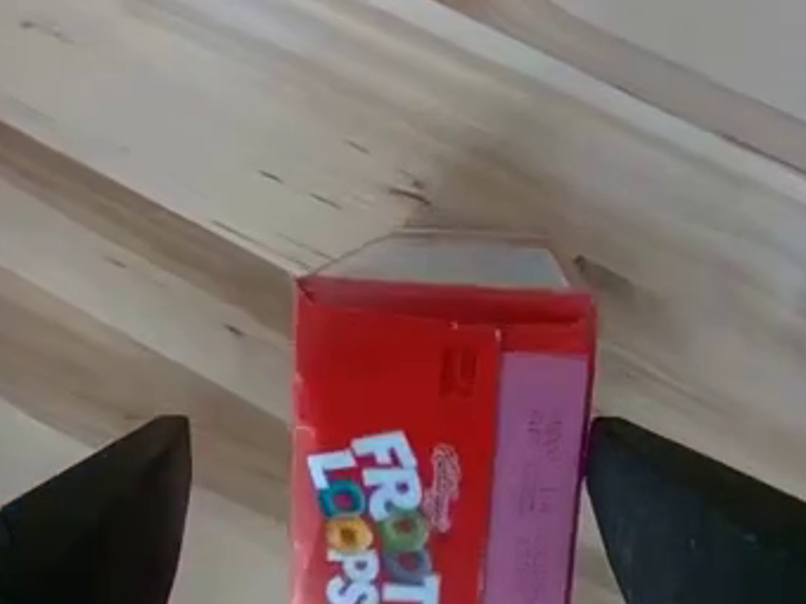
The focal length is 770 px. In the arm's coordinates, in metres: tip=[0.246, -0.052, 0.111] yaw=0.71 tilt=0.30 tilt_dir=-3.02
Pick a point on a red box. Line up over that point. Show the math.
Red box: at (444, 382)
Going straight down, the gripper lands at: (400, 454)
Gap right in the picture ≈ 0.006 m
Gap up in the picture ≈ 0.012 m
Picture right, in the arm's axes = (cos(yaw), sin(yaw)) = (cos(0.71), sin(0.71)) = (0.758, 0.652)
Picture up, in the arm's axes = (-sin(yaw), cos(yaw)) = (-0.652, 0.758)
Move = gap right × picture right + gap up × picture up = 0.006 × (0.758, 0.652) + 0.012 × (-0.652, 0.758) = (-0.003, 0.013) m
New position = tip + move = (0.246, -0.052) + (-0.003, 0.013) = (0.243, -0.039) m
Length of the move = √((-0.003)² + 0.013²) = 0.013 m
Lined up before moving (within 0.02 m)? 0.013 < 0.02, so yes
